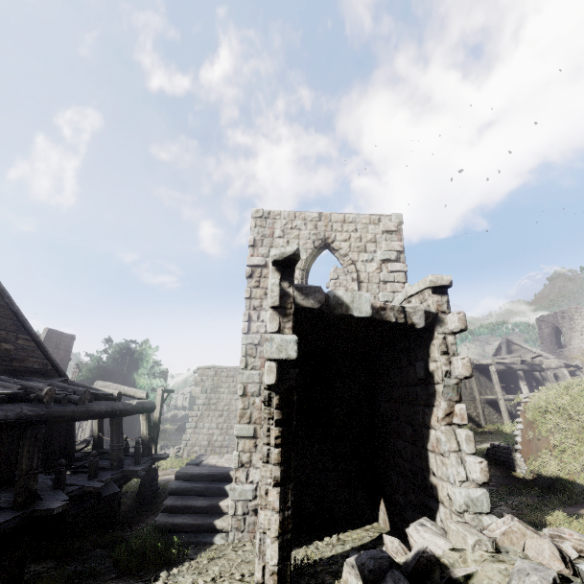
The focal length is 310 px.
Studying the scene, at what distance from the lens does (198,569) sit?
21.9ft

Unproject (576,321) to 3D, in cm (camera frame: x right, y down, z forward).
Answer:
(3034, 318, 3301)

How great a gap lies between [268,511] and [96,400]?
8.69m

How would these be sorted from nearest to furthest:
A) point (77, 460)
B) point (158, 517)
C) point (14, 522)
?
point (14, 522), point (158, 517), point (77, 460)

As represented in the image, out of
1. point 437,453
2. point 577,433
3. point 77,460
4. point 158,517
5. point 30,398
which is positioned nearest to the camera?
point 437,453

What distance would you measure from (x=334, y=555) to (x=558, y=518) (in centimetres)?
497

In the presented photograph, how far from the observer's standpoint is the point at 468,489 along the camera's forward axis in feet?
16.5

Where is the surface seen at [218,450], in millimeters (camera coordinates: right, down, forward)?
(-5405, 11595, 22388)

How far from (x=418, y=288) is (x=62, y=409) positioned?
1002 cm

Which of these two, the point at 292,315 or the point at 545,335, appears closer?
the point at 292,315

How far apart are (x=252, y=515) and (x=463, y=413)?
6.94 meters

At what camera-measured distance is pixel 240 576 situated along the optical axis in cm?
590

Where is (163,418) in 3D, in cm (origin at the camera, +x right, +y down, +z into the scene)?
(-2708, 2671, 6434)

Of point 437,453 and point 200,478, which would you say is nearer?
point 437,453

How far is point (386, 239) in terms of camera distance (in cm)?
1205

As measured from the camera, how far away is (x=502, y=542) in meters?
4.28

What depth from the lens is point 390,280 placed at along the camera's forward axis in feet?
37.6

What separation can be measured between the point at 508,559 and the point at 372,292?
823 cm

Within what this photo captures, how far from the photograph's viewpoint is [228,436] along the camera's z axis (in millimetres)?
22679

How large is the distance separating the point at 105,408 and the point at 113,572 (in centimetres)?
492

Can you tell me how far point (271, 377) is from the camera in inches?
175

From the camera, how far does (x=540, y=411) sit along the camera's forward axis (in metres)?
12.3

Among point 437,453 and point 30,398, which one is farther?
point 30,398
